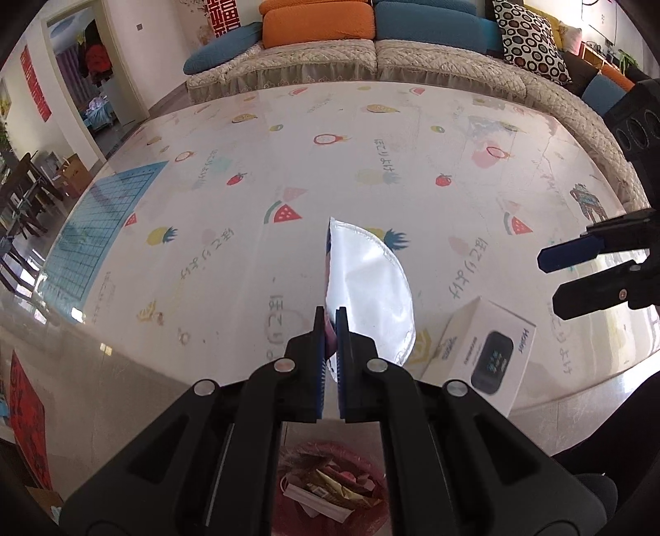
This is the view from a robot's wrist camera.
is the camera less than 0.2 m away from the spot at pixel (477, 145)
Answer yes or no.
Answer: no
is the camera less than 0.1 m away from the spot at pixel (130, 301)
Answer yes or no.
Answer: no
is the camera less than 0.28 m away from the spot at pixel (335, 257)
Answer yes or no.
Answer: yes
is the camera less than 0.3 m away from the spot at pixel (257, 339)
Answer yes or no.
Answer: yes
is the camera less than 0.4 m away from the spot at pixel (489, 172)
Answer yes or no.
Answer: yes
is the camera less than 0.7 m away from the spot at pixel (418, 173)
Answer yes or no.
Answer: yes
